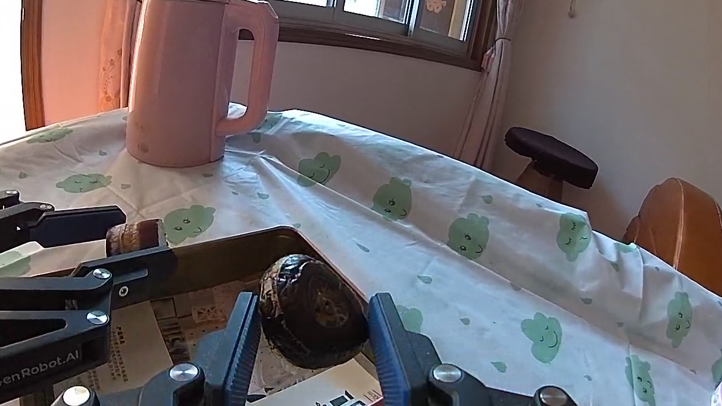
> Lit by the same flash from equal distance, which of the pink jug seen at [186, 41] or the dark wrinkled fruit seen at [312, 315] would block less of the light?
the dark wrinkled fruit
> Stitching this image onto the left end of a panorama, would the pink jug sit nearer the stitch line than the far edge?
no
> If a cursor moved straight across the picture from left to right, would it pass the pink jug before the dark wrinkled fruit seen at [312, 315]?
yes
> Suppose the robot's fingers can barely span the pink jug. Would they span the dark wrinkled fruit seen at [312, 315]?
yes
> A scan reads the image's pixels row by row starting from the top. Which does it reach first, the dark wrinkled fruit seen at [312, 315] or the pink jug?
the pink jug
